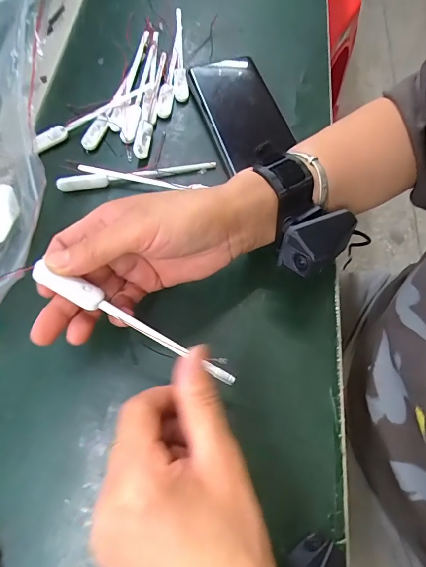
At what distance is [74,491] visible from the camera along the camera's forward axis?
243 mm

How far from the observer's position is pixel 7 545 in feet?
0.751

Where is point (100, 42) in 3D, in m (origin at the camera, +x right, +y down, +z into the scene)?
(-0.129, -0.277, 0.417)

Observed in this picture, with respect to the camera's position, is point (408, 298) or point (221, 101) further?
point (221, 101)

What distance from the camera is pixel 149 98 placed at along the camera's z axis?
37.3cm

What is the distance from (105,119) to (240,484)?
13.40 inches

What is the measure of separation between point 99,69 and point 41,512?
420 millimetres

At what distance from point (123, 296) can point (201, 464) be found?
0.134 m

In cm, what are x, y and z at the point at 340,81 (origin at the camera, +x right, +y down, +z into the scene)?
(40.4, -64.1, 115.6)

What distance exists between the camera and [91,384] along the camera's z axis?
0.898 feet

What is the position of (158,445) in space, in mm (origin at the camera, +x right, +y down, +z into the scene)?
(-27, 79, 177)

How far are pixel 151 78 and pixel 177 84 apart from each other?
2.8 cm

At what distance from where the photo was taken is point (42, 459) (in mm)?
252

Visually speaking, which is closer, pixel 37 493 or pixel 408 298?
pixel 37 493

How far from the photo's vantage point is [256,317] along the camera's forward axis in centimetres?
28.9

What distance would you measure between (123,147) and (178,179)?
0.069m

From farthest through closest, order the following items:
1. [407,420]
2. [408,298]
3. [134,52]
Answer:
[134,52] → [407,420] → [408,298]

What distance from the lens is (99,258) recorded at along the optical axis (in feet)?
0.733

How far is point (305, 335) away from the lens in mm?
286

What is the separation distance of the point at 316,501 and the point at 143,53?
1.486 ft

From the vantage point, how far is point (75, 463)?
9.88 inches

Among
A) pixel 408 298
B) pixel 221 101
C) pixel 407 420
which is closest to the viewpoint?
pixel 408 298

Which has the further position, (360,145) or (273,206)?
(360,145)
